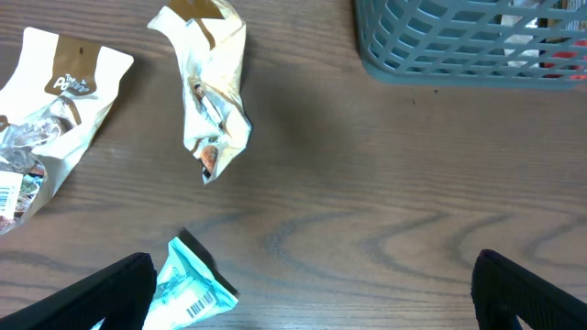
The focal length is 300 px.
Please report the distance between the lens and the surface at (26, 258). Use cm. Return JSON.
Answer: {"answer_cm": 28.4}
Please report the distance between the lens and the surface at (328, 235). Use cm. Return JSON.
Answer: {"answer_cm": 32.4}
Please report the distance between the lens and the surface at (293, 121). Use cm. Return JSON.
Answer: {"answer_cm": 35.6}
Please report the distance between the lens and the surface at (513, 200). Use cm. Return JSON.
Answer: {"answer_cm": 36.2}
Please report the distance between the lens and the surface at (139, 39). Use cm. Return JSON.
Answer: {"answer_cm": 36.1}
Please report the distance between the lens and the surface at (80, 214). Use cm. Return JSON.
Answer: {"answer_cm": 30.0}
